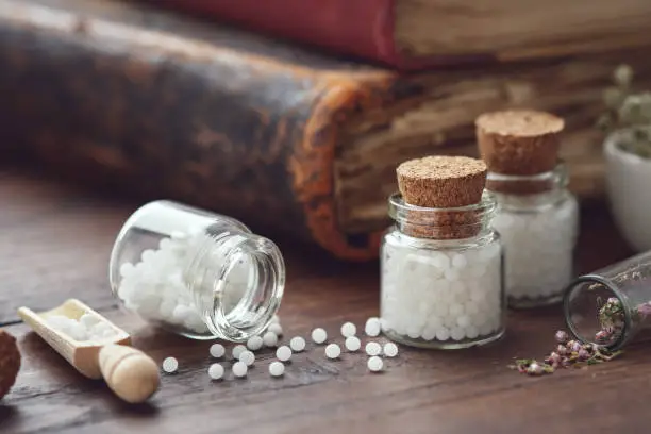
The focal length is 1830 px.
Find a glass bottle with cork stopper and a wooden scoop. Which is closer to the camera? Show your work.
Glass bottle with cork stopper: at (531, 203), depth ≈ 47.3 cm
Wooden scoop: at (99, 352), depth ≈ 42.7 cm
Comparison: 42.7 < 47.3
Closer to the camera: wooden scoop
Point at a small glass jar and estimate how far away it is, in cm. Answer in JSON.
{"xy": [197, 271], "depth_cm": 44.7}
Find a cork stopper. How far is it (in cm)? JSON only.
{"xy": [519, 140], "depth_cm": 46.6}
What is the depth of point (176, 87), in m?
0.537
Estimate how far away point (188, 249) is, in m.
0.455
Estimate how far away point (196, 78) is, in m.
0.530
